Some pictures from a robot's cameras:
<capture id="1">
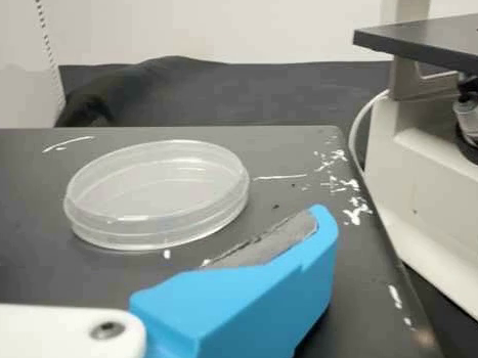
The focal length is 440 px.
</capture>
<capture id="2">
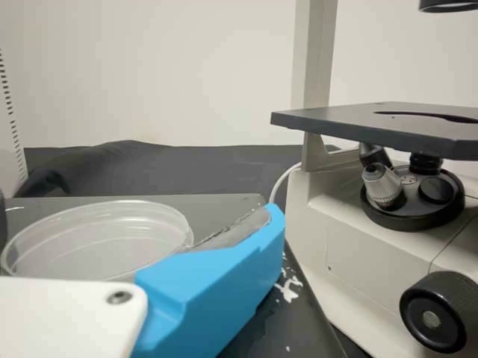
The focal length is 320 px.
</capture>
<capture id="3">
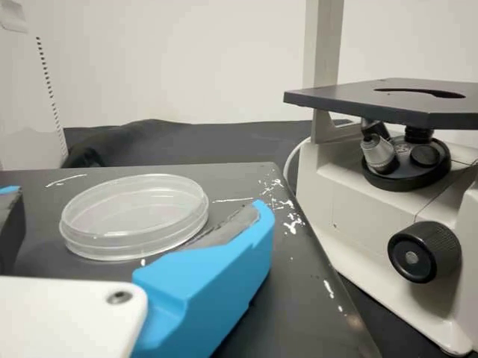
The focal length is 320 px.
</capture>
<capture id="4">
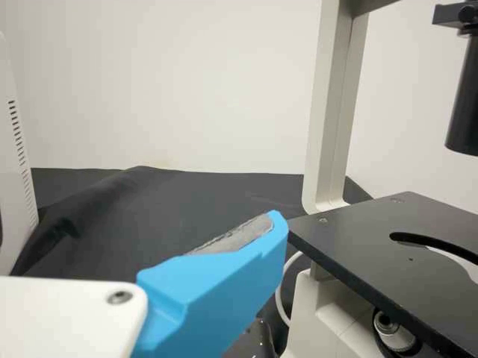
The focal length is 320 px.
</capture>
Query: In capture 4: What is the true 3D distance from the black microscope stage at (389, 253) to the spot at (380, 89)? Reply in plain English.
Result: The segment joining the black microscope stage at (389, 253) and the spot at (380, 89) has a length of 80.5 centimeters.
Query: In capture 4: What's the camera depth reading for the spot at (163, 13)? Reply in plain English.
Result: Along the camera's viewing axis, the spot at (163, 13) is 97.6 centimeters out.
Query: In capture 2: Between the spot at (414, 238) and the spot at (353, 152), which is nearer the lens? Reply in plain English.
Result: Between the spot at (353, 152) and the spot at (414, 238), the one that comes first in depth is the spot at (414, 238).
